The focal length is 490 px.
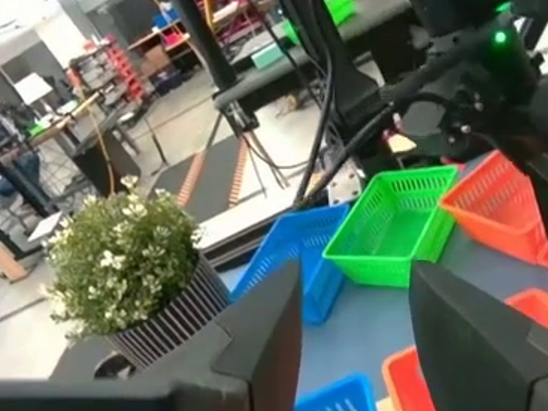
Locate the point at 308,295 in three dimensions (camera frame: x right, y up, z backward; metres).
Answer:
(0.037, -0.094, -0.508)

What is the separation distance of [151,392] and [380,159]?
64.0 cm

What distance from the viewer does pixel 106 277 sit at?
1.537ft

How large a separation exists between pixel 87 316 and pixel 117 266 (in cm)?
6.6

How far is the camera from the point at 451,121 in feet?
1.040

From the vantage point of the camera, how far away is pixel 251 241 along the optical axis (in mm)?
733

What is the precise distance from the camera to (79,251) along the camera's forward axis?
477mm

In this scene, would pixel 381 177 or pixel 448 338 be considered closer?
pixel 448 338

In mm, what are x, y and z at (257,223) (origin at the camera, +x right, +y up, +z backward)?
(-24, -28, -771)

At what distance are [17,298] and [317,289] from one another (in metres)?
3.592

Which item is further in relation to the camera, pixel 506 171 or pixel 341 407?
pixel 506 171

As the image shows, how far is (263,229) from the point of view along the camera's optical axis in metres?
0.743

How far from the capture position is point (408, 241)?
0.554 meters

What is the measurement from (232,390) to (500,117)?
303mm

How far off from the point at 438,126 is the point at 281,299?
0.893 ft

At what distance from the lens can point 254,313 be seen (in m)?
0.077

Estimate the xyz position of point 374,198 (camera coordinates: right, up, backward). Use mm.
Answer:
(124, 9, -588)

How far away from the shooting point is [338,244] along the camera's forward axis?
539 millimetres

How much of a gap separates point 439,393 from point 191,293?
44.2cm

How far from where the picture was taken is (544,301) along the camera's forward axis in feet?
0.908

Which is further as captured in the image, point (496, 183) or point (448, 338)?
point (496, 183)

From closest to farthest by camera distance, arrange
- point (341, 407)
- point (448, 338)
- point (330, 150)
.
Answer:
point (448, 338) < point (341, 407) < point (330, 150)

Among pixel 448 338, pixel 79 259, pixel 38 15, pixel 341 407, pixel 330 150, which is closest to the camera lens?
pixel 448 338
